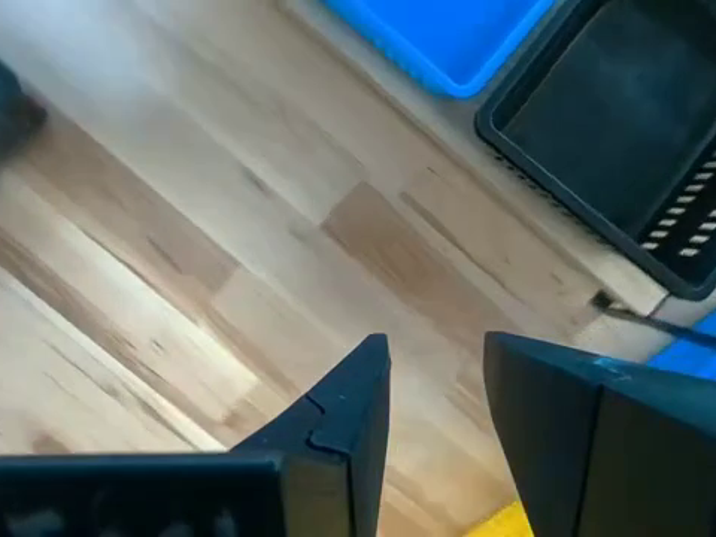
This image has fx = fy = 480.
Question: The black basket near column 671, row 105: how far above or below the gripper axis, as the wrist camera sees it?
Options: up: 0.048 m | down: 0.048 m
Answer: up: 0.048 m

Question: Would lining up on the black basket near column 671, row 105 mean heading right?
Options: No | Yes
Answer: Yes

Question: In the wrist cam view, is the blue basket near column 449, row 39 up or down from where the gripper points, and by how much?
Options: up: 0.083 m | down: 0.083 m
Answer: up: 0.083 m

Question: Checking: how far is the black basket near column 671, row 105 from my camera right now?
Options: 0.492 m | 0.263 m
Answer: 0.263 m

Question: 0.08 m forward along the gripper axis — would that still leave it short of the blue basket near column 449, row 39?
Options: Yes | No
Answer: Yes

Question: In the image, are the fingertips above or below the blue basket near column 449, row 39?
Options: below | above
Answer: below

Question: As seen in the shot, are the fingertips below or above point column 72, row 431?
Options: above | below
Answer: above

